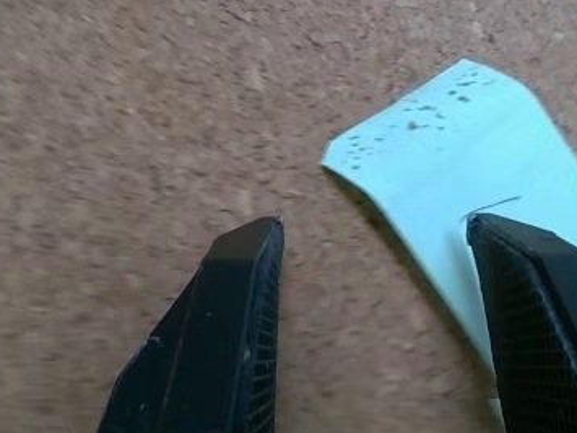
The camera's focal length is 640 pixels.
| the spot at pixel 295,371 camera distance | 0.100 m. |
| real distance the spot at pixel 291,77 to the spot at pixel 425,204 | 0.035 m. |
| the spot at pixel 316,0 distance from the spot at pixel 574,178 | 0.065 m. |
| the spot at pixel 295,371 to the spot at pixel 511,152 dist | 0.060 m. |
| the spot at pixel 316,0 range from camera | 0.132 m. |
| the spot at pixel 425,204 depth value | 0.117 m. |
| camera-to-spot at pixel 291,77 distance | 0.122 m. |
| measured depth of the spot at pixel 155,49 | 0.113 m. |
